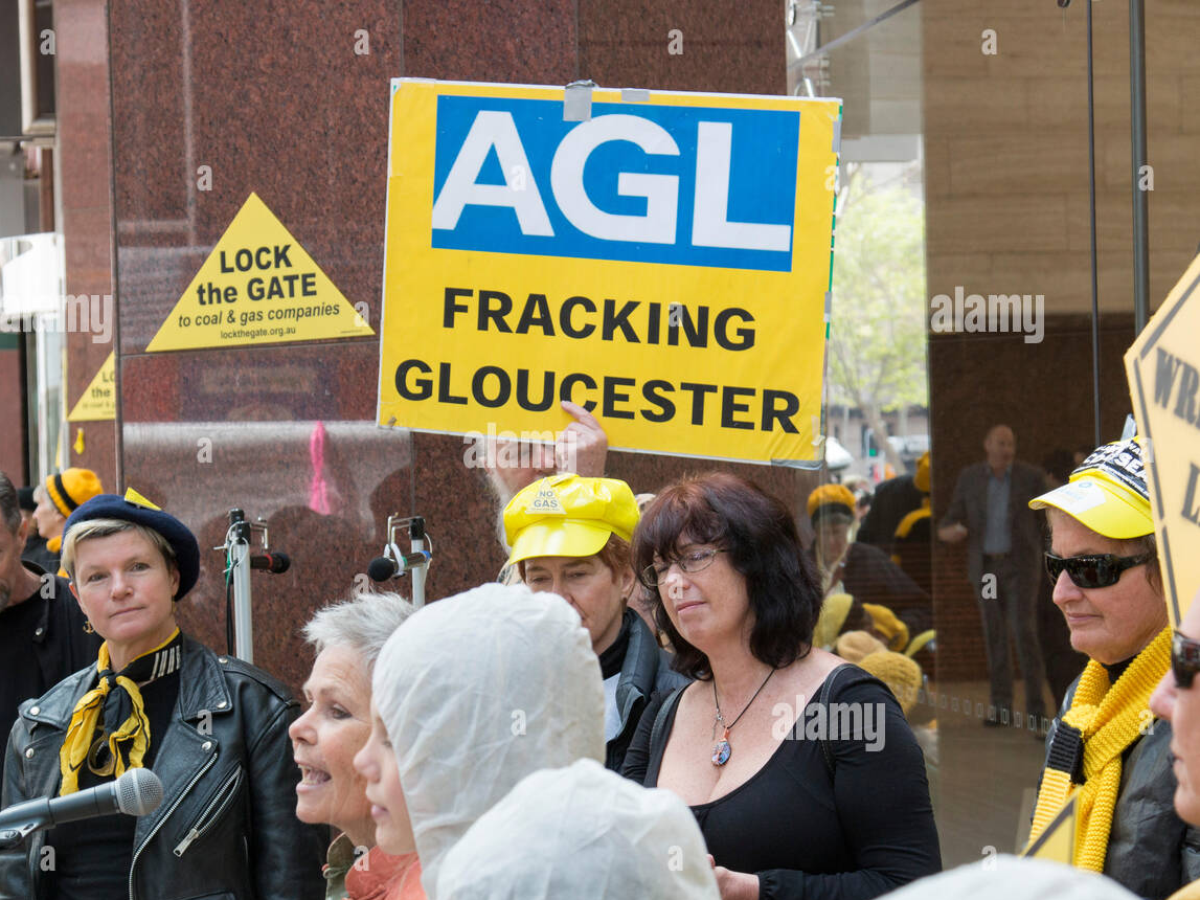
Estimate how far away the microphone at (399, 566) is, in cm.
456.2
